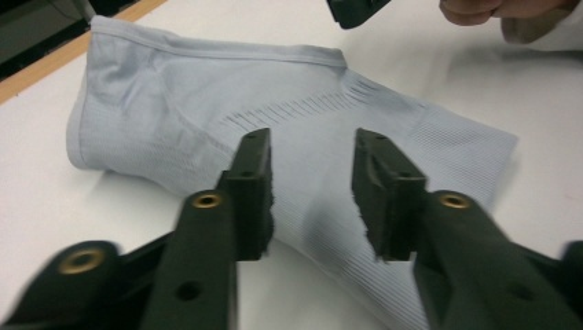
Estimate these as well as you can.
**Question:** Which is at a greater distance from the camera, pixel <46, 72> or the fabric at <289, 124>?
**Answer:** Farther: pixel <46, 72>

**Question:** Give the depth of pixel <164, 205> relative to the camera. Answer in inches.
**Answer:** Somewhere near 8.1in.

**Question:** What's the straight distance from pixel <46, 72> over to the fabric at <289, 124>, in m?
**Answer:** 0.375m or so.

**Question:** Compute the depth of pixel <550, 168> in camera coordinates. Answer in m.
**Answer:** The camera is 0.194m from pixel <550, 168>.

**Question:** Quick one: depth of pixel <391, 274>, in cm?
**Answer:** Around 12.9cm.

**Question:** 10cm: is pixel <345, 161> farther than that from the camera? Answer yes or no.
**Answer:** yes

